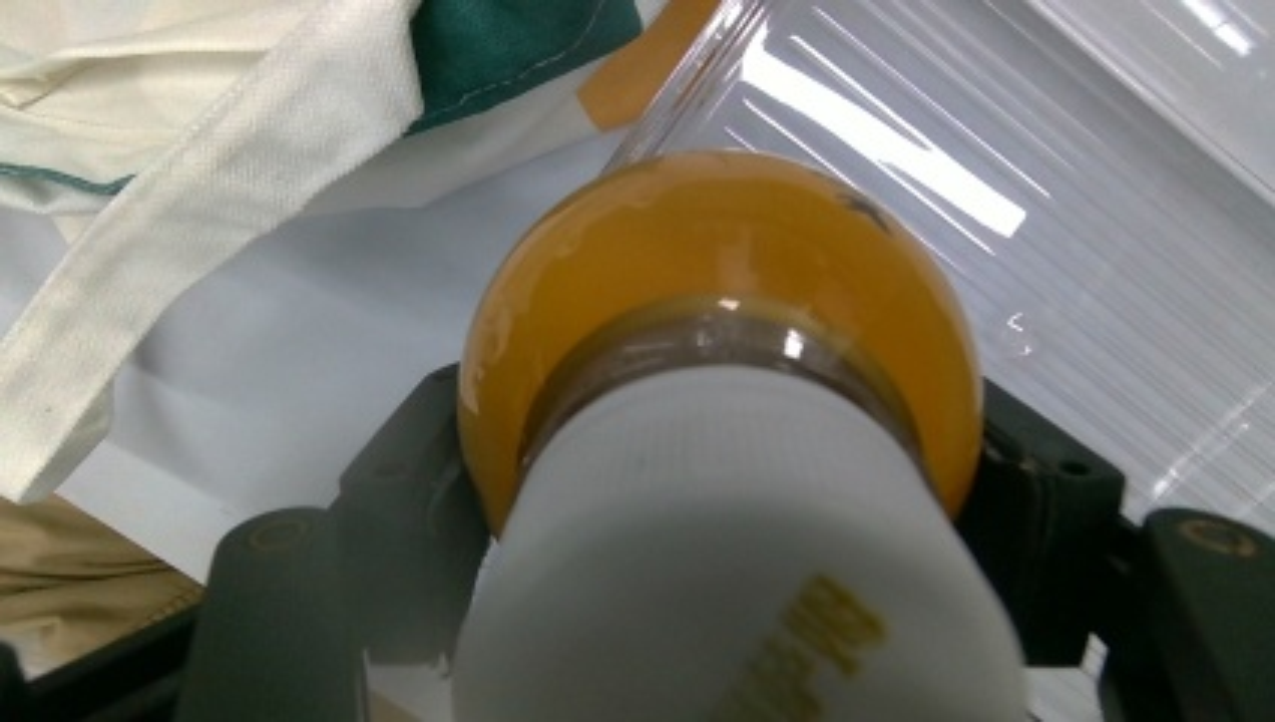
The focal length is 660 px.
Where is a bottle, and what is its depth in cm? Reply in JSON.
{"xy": [813, 594], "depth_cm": 5.0}
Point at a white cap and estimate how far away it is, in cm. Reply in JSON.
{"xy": [732, 579], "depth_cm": 5.0}
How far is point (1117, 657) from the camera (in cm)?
7.1
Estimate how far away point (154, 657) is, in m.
0.064
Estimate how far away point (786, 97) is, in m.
0.202
